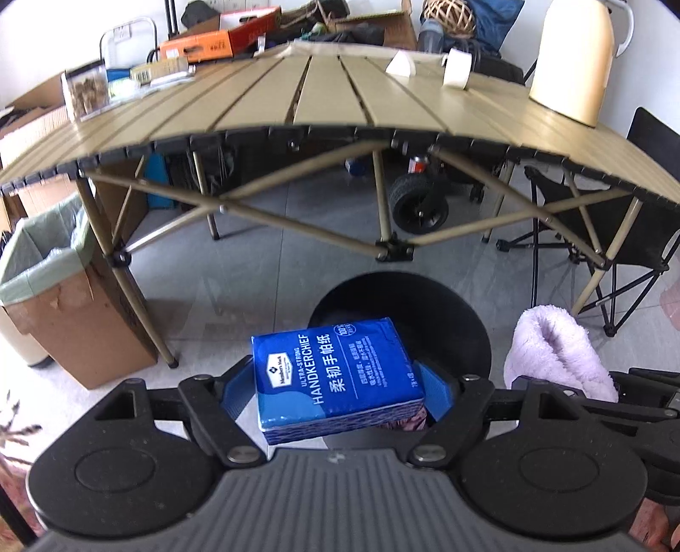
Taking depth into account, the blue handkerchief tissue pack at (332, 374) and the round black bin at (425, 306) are 344mm apart.
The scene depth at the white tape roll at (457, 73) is 362mm.
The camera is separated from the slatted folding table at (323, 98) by 262mm.
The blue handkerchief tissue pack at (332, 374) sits 130mm from the camera.
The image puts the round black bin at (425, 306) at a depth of 449mm.
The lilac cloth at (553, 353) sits 164mm from the camera.
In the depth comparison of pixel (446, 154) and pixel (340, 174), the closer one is pixel (446, 154).
